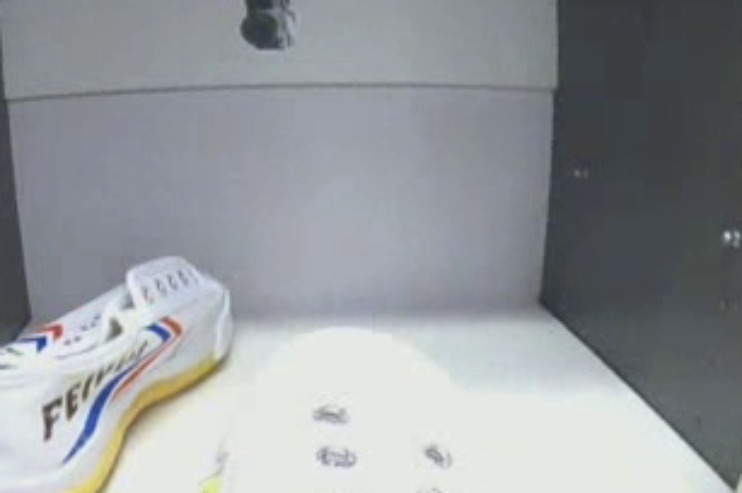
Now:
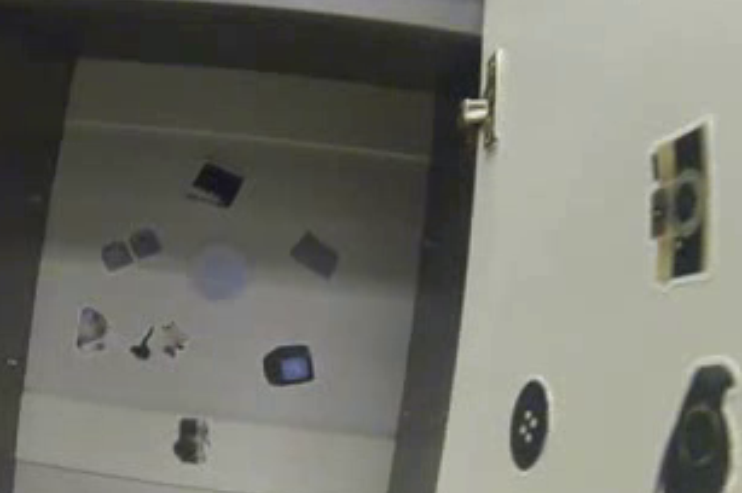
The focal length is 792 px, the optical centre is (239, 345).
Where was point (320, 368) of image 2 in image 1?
out of view
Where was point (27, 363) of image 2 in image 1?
out of view
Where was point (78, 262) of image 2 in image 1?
out of view
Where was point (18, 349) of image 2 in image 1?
out of view
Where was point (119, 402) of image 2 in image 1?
out of view
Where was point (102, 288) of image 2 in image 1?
out of view
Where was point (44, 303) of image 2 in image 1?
out of view
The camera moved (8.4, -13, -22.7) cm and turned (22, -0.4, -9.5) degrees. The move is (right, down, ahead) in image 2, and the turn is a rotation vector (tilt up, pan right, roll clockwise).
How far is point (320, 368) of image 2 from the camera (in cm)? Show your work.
Match in image 1: out of view, so can't triangulate
Depth by eye ≈ 69.8 cm
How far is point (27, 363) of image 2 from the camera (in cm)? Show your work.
Match in image 1: out of view, so can't triangulate
Depth by eye ≈ 70.7 cm
